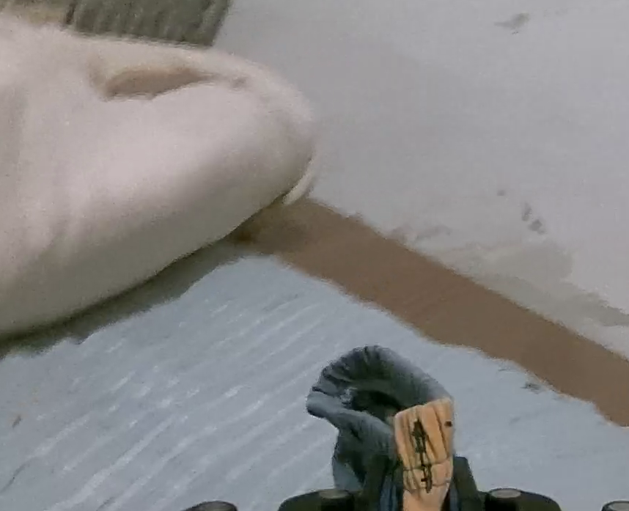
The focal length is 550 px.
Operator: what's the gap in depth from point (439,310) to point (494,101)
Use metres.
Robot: 0.358
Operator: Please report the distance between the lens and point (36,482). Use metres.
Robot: 0.228
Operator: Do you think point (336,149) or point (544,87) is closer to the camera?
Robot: point (544,87)
